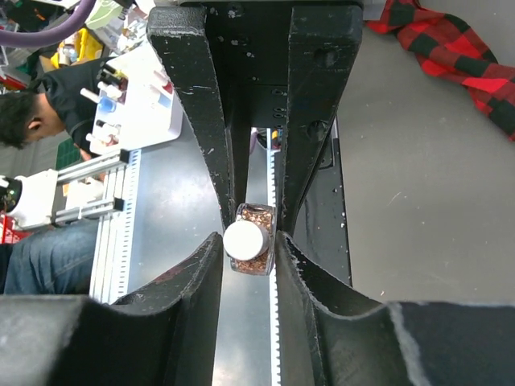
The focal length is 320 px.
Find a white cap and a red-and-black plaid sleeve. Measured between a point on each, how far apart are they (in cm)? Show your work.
White cap: pixel (245, 239), depth ≈ 12.2 cm
Red-and-black plaid sleeve: pixel (451, 52), depth ≈ 41.6 cm
Offset across the image ≈ 33.6 cm
Depth offset = 41.6 − 12.2 = 29.4 cm
Straight-line distance = √(offset across the image² + depth offset²) = √(33.6² + 29.4²) = 44.6 cm
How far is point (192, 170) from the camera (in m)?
0.654
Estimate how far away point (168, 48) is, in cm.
10.6
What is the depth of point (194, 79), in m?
0.117
